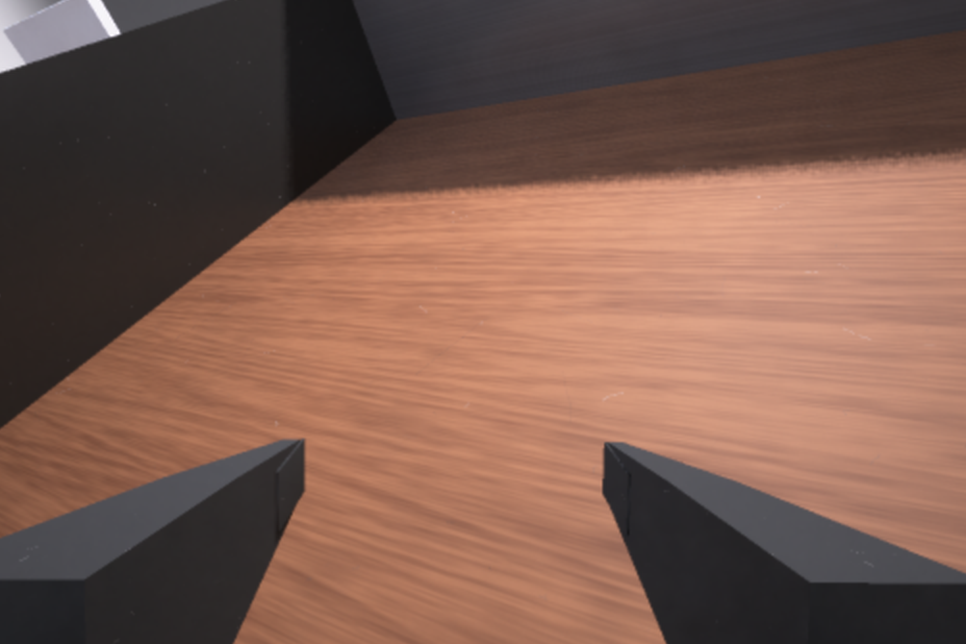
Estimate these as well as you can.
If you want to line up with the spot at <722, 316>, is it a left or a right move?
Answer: Right.
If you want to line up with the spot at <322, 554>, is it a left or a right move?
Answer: Left.
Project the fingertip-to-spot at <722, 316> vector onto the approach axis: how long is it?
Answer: 17.8 cm.
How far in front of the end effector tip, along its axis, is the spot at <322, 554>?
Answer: 11.9 cm.
